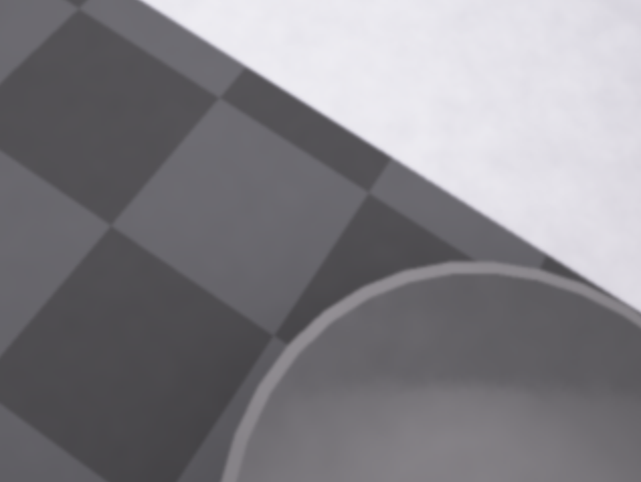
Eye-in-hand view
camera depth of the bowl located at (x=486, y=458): 19.7 centimetres.
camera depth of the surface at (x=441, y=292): 19.2 centimetres.
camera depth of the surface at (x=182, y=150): 21.7 centimetres.
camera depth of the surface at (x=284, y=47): 132.9 centimetres.
